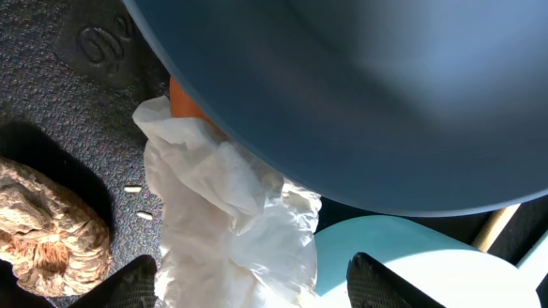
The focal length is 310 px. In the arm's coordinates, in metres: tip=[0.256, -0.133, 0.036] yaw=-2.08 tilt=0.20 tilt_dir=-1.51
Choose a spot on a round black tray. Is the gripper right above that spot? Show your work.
Round black tray: at (7, 77)
Where the gripper would land: (250, 270)
Error right in the picture ~ -0.079 m
Error up in the picture ~ 0.055 m
Picture right, in the arm's axes = (cos(yaw), sin(yaw)) = (cos(-2.08), sin(-2.08)) = (-0.487, -0.873)
Picture up, in the arm's axes = (-sin(yaw), cos(yaw)) = (0.873, -0.487)
Move = error right * picture right + error up * picture up = -0.079 * (-0.487, -0.873) + 0.055 * (0.873, -0.487) = (0.086, 0.042) m
Goal = tip + move = (0.256, -0.133) + (0.086, 0.042) = (0.342, -0.091) m
Length of the move = sqrt(0.086**2 + 0.042**2) = 0.096 m
Lined up (within 0.02 m)? 0.096 >= 0.02, so no
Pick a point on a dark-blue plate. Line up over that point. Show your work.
Dark-blue plate: at (374, 86)
Where the gripper would land: (250, 270)
Error right in the picture ~ 0.057 m
Error up in the picture ~ 0.051 m
Picture right, in the arm's axes = (cos(yaw), sin(yaw)) = (cos(-2.08), sin(-2.08)) = (-0.487, -0.873)
Picture up, in the arm's axes = (-sin(yaw), cos(yaw)) = (0.873, -0.487)
Move = error right * picture right + error up * picture up = 0.057 * (-0.487, -0.873) + 0.051 * (0.873, -0.487) = (0.017, -0.075) m
Goal = tip + move = (0.256, -0.133) + (0.017, -0.075) = (0.273, -0.208) m
Length of the move = sqrt(0.017**2 + (-0.075)**2) = 0.077 m
Lined up already (within 0.02 m)? 0.077 >= 0.02, so no
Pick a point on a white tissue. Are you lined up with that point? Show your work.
White tissue: at (223, 226)
Where the gripper would land: (250, 270)
Error right in the picture ~ -0.009 m
Error up in the picture ~ 0.022 m
Picture right, in the arm's axes = (cos(yaw), sin(yaw)) = (cos(-2.08), sin(-2.08)) = (-0.487, -0.873)
Picture up, in the arm's axes = (-sin(yaw), cos(yaw)) = (0.873, -0.487)
Move = error right * picture right + error up * picture up = -0.009 * (-0.487, -0.873) + 0.022 * (0.873, -0.487) = (0.024, -0.003) m
Goal = tip + move = (0.256, -0.133) + (0.024, -0.003) = (0.280, -0.136) m
Length of the move = sqrt(0.024**2 + (-0.003)**2) = 0.024 m
Lined up (within 0.02 m)? 0.024 >= 0.02, so no
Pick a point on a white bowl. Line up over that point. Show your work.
White bowl: at (420, 273)
Where the gripper would land: (250, 270)
Error right in the picture ~ 0.060 m
Error up in the picture ~ -0.008 m
Picture right, in the arm's axes = (cos(yaw), sin(yaw)) = (cos(-2.08), sin(-2.08)) = (-0.487, -0.873)
Picture up, in the arm's axes = (-sin(yaw), cos(yaw)) = (0.873, -0.487)
Move = error right * picture right + error up * picture up = 0.060 * (-0.487, -0.873) + (-0.008) * (0.873, -0.487) = (-0.036, -0.048) m
Goal = tip + move = (0.256, -0.133) + (-0.036, -0.048) = (0.220, -0.181) m
Length of the move = sqrt((-0.036)**2 + (-0.048)**2) = 0.060 m
Lined up already (within 0.02 m)? 0.060 >= 0.02, so no
